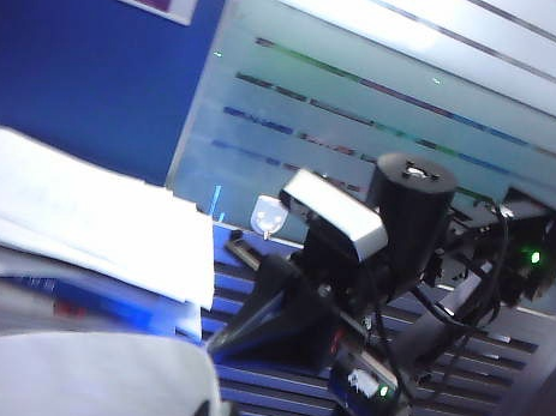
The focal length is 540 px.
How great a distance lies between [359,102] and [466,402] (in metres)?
0.75

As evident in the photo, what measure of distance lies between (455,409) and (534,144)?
0.62 meters

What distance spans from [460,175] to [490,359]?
17.66 inches

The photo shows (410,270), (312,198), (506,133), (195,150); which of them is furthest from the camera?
(506,133)

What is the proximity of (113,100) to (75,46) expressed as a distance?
0.281 ft

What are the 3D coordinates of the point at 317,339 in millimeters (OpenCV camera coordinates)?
(26, 88, 364)

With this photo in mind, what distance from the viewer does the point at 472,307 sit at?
0.59 metres

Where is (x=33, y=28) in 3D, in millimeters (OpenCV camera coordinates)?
(-318, -234, 703)

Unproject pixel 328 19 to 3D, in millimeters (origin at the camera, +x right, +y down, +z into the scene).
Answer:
(79, -295, 846)

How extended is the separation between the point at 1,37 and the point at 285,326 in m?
0.58

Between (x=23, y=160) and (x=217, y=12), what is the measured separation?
1.061ft

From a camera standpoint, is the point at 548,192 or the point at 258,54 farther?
the point at 548,192

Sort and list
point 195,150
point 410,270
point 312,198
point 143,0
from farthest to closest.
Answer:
point 195,150
point 143,0
point 410,270
point 312,198

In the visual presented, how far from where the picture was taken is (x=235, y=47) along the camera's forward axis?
839mm

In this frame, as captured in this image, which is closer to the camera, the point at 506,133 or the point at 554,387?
the point at 506,133

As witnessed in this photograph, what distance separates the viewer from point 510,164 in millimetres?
1024

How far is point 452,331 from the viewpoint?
1.975ft

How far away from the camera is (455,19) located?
881mm

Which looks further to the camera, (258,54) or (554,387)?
(554,387)

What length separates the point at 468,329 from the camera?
0.59 m

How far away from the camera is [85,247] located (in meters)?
0.60

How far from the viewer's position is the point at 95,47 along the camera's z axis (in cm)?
72.9

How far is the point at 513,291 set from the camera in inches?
24.76
